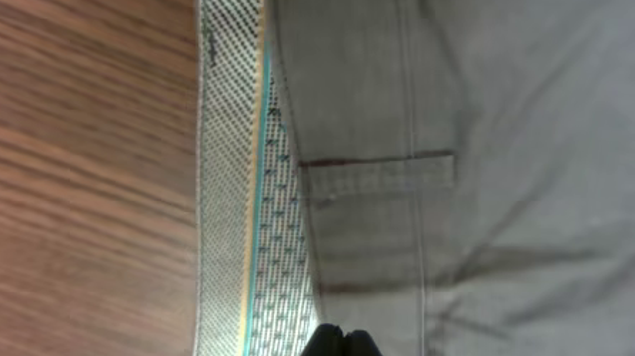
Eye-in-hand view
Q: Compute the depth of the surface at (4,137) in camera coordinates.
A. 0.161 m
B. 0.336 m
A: A
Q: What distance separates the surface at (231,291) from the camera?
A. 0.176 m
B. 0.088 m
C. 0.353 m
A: A
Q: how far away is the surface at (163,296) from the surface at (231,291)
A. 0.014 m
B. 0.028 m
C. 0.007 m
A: B
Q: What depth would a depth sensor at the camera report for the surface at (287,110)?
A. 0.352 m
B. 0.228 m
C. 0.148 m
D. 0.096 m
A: C
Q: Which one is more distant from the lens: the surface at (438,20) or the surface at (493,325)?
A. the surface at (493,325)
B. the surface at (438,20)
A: A
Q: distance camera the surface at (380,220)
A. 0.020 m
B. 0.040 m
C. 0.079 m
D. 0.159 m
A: D
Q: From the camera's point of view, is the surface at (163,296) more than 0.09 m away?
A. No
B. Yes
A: B
